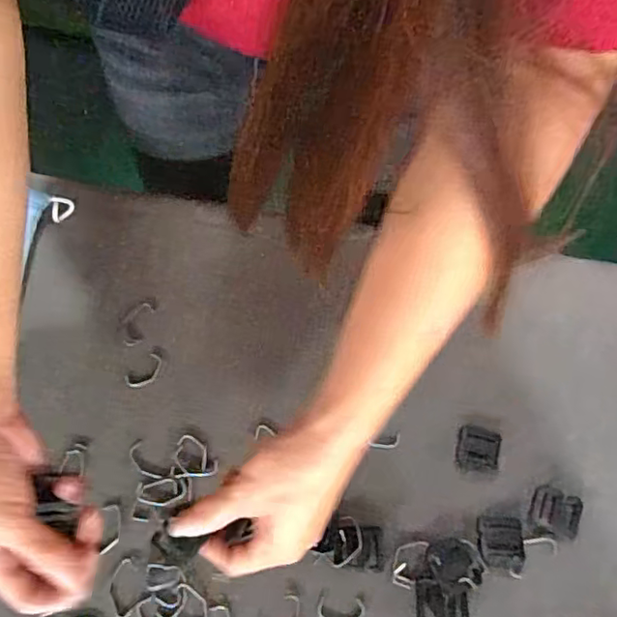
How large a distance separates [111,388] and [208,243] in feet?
0.480

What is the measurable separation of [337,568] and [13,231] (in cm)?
30.0

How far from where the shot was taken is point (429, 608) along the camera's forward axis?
0.393 meters

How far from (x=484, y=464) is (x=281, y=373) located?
164 millimetres

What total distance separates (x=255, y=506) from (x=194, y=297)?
0.209 meters

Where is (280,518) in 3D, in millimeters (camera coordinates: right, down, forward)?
(-16, 119, 325)

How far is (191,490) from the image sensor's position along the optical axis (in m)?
0.419

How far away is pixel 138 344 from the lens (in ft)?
1.531

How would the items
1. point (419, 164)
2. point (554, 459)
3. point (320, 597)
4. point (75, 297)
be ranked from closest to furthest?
point (419, 164) → point (320, 597) → point (554, 459) → point (75, 297)

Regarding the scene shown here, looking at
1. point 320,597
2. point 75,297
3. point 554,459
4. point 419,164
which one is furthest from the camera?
point 75,297

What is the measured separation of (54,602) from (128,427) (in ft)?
0.476

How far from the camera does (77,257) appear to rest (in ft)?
1.619

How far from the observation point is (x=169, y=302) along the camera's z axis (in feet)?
1.587

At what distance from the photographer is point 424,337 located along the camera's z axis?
1.005 feet

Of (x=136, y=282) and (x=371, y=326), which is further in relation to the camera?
(x=136, y=282)

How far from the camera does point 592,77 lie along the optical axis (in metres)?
0.267

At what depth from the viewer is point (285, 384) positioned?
45.1 centimetres

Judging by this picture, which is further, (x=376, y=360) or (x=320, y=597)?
(x=320, y=597)

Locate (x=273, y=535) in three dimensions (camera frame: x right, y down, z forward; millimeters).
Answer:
(-20, 130, 330)

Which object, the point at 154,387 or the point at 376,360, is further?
the point at 154,387

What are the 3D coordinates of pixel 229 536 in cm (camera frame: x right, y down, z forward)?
(-4.8, 13.9, 34.9)

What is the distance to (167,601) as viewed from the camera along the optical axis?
0.388 meters

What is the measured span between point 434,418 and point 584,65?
0.264 m
